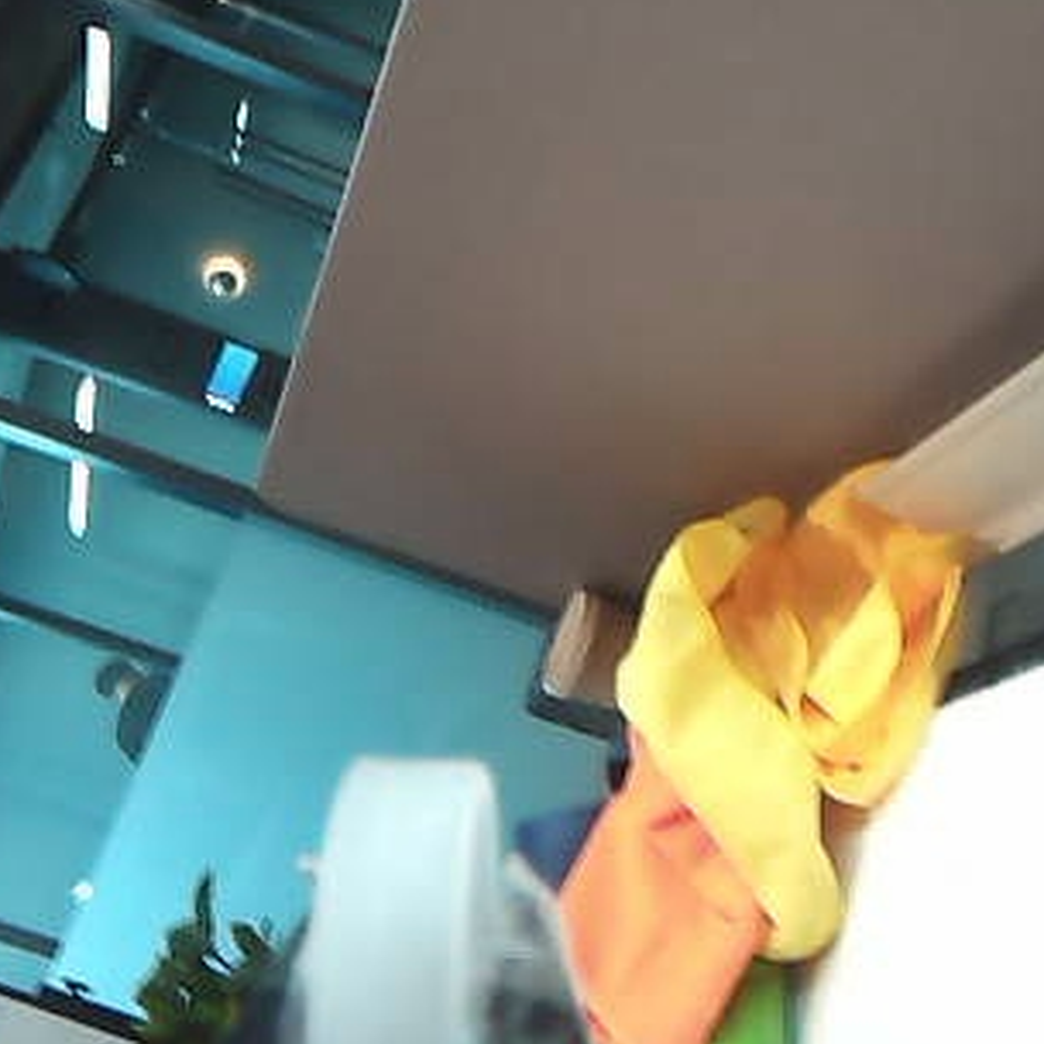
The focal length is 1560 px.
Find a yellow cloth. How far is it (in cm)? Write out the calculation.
Pixel: (784, 661)
Edge pixels: (640, 630), (915, 754)
Span in pixels = sqrt((915 - 640)^2 + (754 - 630)^2) = 302 px
Actual span ≈ 14.0 cm
Depth = focal length * actual span / span in pixels = 1560 * 14.0 / 302 = 72.3 cm
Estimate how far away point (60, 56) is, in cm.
529.1
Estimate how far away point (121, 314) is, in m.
5.050
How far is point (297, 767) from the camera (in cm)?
290.5
